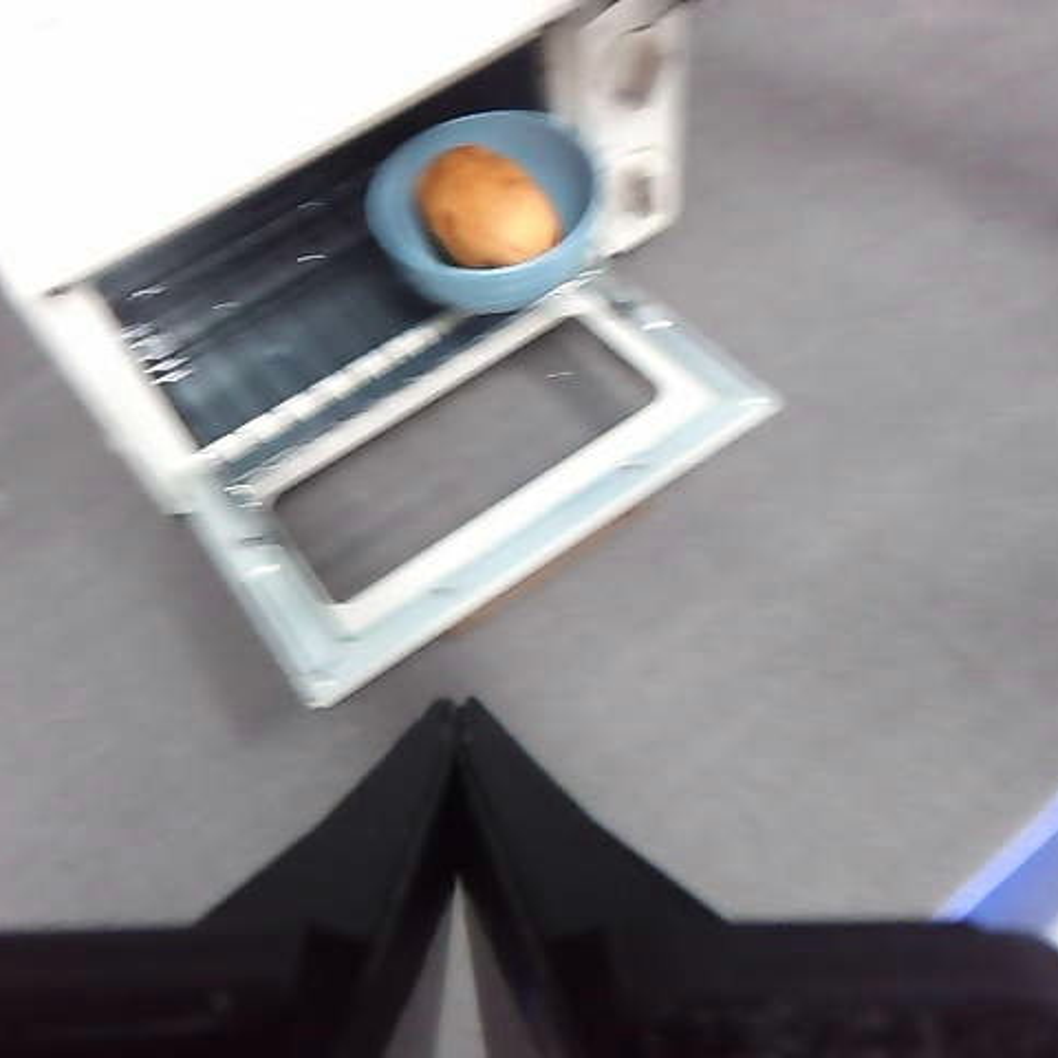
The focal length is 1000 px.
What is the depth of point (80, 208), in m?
0.44
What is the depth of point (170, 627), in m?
0.56
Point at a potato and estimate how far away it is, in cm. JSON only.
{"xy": [490, 214], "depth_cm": 52.7}
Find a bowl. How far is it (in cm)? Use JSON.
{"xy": [543, 144], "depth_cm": 53.8}
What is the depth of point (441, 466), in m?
0.59
